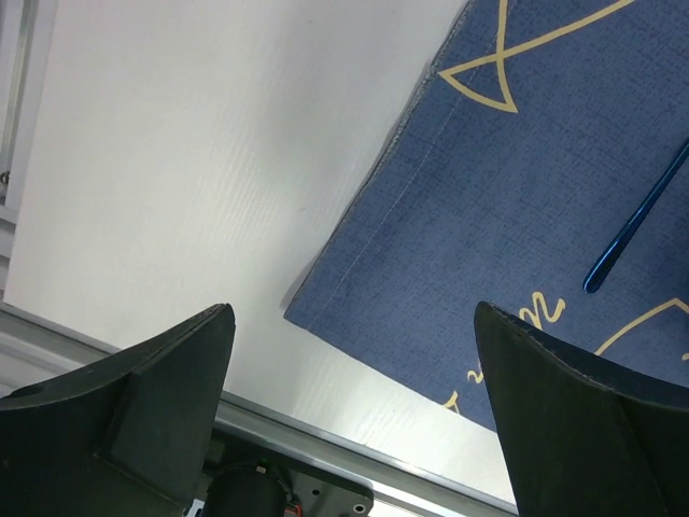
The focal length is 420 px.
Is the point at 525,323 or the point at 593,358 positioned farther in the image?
the point at 525,323

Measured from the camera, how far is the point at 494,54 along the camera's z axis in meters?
0.232

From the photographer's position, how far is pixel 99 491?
0.074m

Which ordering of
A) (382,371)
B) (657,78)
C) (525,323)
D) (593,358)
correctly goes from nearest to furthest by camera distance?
(593,358), (525,323), (657,78), (382,371)

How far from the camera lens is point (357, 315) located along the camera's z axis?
294mm

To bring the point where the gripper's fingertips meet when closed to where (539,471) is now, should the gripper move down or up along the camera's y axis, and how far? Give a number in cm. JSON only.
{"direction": "down", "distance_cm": 3.0}

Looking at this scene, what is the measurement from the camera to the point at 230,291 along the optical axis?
0.972ft

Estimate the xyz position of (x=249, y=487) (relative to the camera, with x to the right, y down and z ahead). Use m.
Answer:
(-0.076, 0.172, 0.315)

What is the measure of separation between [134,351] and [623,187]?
277 millimetres

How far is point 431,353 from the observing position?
304 millimetres

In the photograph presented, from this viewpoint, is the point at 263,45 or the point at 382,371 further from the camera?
the point at 382,371

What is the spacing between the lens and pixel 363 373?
1.035 ft

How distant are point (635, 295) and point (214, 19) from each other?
1.038 feet

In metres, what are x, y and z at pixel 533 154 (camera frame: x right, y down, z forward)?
(0.110, -0.063, 0.250)

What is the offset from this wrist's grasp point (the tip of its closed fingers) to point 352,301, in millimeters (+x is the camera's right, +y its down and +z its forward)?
(1, 10, 140)

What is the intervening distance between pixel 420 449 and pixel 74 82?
355 mm

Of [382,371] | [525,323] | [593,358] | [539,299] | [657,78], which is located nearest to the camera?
[593,358]

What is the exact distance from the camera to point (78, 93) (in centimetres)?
25.4

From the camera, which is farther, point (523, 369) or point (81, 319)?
point (81, 319)

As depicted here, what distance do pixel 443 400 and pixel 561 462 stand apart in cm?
23.9

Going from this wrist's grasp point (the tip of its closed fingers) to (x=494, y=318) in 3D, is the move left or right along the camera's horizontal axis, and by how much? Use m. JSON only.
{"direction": "right", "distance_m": 0.043}

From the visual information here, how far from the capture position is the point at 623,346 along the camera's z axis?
0.294m

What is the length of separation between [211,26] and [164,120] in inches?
2.45

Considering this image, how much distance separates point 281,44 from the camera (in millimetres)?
239

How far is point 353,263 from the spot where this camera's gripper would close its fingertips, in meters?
0.132

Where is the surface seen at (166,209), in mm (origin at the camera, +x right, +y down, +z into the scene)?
(-122, -33, 277)
